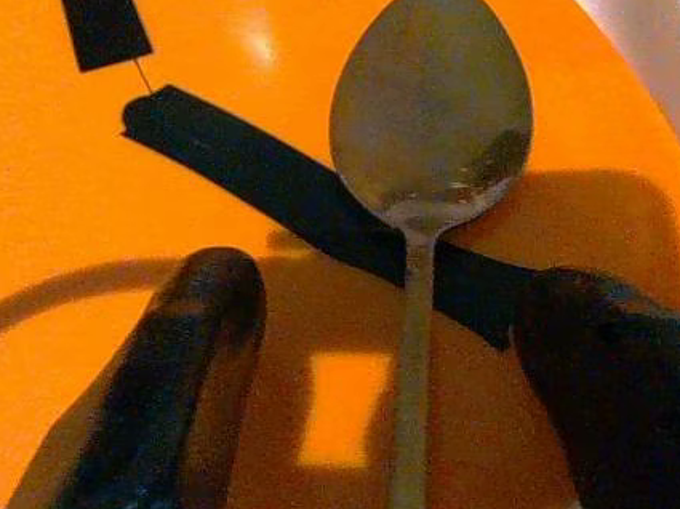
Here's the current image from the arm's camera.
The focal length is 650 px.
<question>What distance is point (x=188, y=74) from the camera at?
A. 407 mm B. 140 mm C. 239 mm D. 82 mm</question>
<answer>B.</answer>
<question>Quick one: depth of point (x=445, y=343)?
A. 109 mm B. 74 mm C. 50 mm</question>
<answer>A.</answer>
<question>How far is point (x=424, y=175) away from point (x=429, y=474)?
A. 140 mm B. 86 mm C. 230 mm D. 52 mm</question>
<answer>D.</answer>
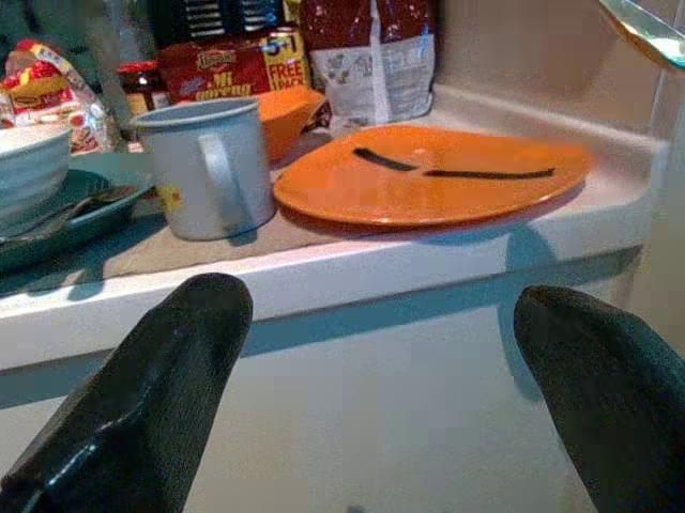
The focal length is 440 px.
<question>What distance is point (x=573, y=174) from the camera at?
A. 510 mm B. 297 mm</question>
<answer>B.</answer>
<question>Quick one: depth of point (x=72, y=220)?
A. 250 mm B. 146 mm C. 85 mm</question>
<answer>A.</answer>
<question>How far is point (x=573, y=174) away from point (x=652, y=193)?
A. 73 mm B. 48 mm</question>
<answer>B.</answer>
